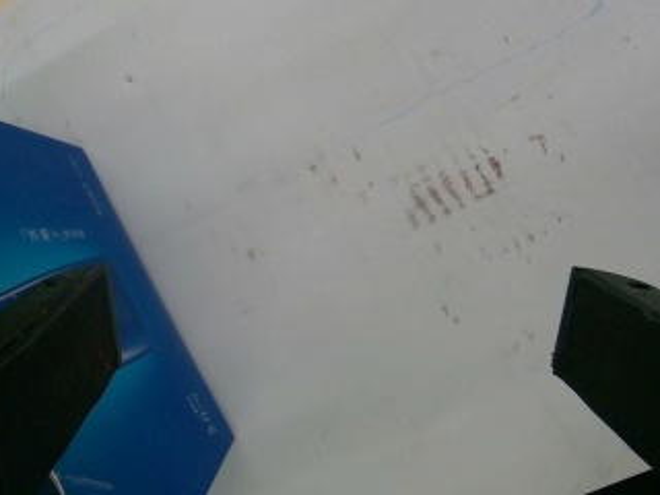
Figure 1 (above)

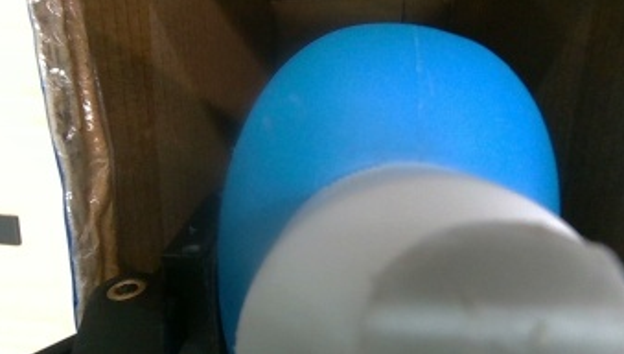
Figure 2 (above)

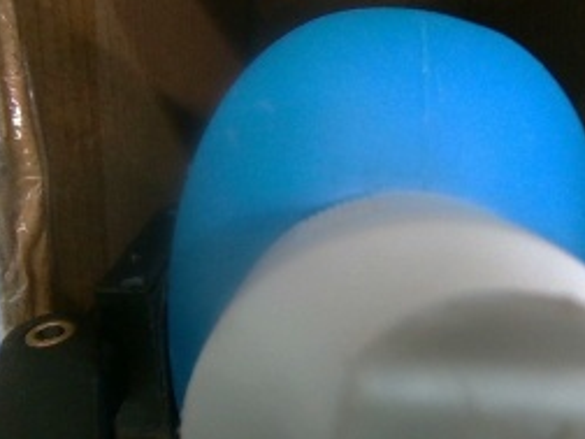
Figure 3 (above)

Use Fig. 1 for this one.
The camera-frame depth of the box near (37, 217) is 22.3 cm.
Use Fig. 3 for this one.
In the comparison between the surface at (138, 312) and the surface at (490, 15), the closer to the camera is the surface at (138, 312).
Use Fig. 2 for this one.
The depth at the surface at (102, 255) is 6.9 cm.
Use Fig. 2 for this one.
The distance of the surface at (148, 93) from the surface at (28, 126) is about 23.1 cm.
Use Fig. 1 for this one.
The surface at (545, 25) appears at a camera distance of 31.0 cm.
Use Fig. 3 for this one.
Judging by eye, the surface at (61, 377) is 6.6 cm from the camera.
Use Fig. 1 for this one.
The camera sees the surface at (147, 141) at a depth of 31.6 cm.
